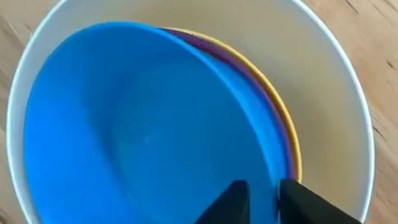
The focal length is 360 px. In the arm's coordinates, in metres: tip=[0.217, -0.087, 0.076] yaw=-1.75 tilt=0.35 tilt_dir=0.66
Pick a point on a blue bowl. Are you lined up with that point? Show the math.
Blue bowl: at (139, 142)
Where the gripper would land: (298, 148)
Gap right in the picture ~ -0.059 m
Gap up in the picture ~ 0.010 m
Picture right, in the arm's axes = (cos(yaw), sin(yaw)) = (cos(-1.75), sin(-1.75)) = (-0.178, -0.984)
Picture up, in the arm's axes = (-sin(yaw), cos(yaw)) = (0.984, -0.178)
Move = gap right * picture right + gap up * picture up = -0.059 * (-0.178, -0.984) + 0.010 * (0.984, -0.178) = (0.020, 0.056) m
New position = tip + move = (0.217, -0.087) + (0.020, 0.056) = (0.237, -0.031) m
Distance to move = sqrt(0.020**2 + 0.056**2) = 0.059 m
Lined up (within 0.02 m)? 0.059 >= 0.02, so no
